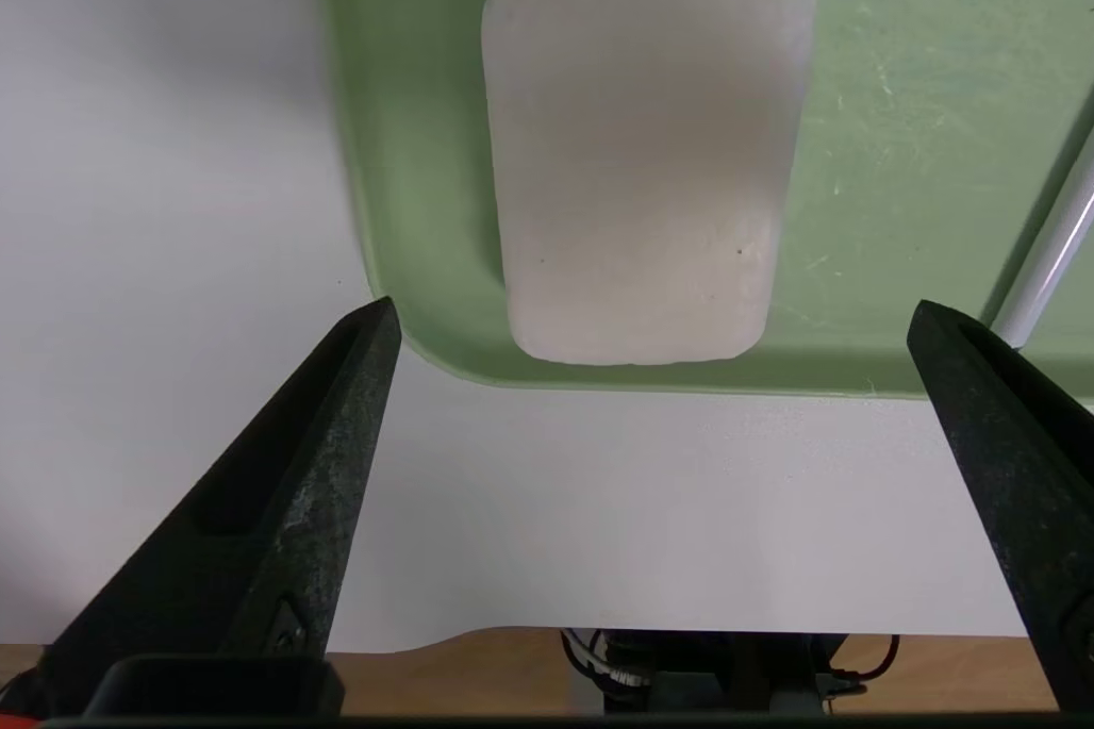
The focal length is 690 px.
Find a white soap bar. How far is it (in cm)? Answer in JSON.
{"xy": [648, 54], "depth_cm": 12.1}
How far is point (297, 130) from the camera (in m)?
0.159
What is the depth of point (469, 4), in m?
0.141
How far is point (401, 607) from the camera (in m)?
0.273
